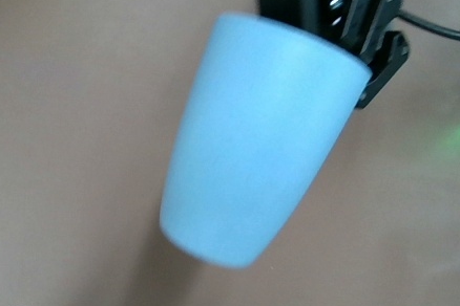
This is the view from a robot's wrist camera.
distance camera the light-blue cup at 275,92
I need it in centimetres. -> About 20.0 centimetres
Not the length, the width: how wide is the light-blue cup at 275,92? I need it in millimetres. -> About 81 millimetres
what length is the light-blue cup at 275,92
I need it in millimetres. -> About 134 millimetres
